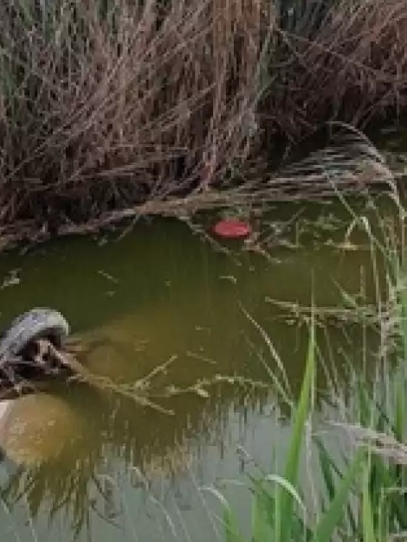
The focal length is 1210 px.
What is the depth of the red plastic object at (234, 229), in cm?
381.2
